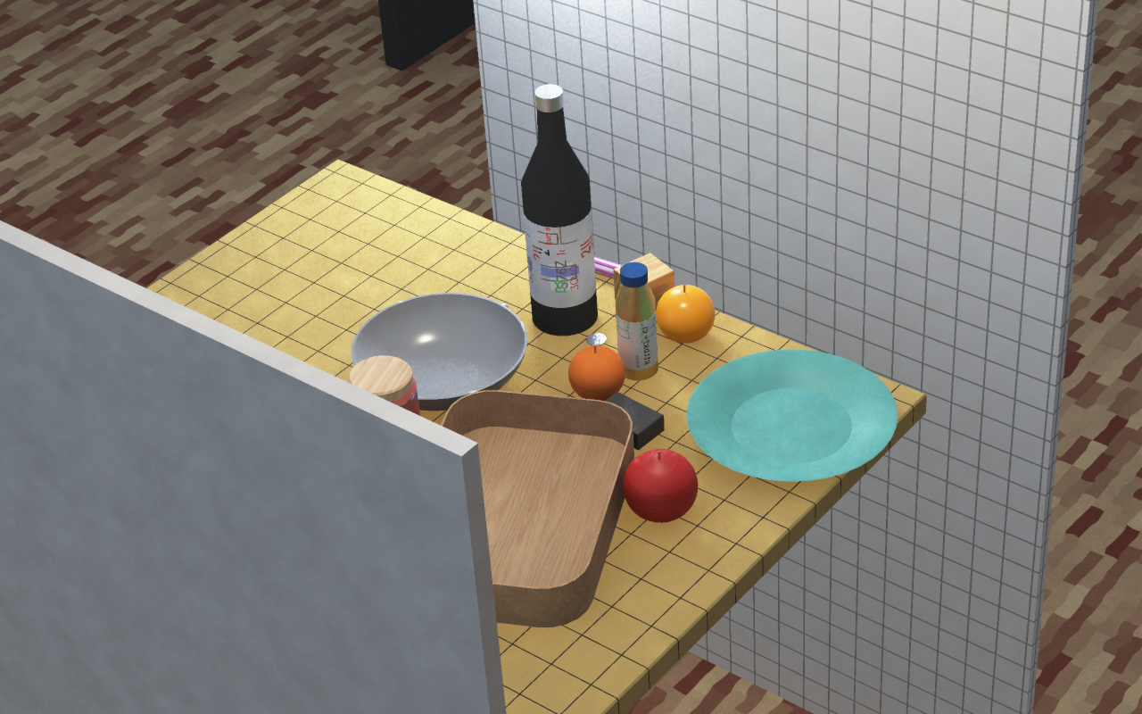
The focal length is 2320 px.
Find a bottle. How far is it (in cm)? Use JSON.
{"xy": [558, 226], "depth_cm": 255.5}
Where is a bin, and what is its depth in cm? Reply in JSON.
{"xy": [546, 496], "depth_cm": 242.1}
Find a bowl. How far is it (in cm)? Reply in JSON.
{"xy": [447, 344], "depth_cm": 263.5}
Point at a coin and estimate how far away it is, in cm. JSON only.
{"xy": [596, 339], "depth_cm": 263.4}
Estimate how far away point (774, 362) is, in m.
2.559
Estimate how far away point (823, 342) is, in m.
3.024
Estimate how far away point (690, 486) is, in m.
2.350
